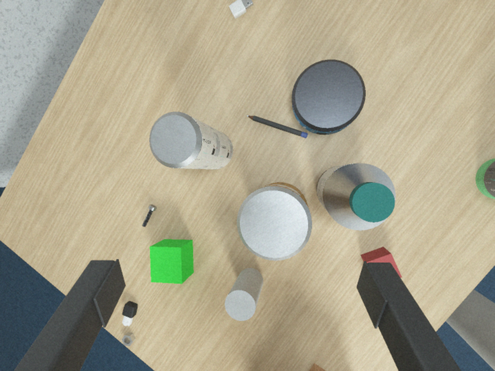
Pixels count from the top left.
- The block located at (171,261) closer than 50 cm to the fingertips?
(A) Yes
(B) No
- A
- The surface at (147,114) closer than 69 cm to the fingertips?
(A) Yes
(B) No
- A
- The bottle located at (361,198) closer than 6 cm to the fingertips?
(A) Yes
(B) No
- B
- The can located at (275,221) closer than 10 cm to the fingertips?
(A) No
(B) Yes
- A
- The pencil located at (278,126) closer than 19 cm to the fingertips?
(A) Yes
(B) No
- B
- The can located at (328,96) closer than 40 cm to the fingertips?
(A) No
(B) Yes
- B
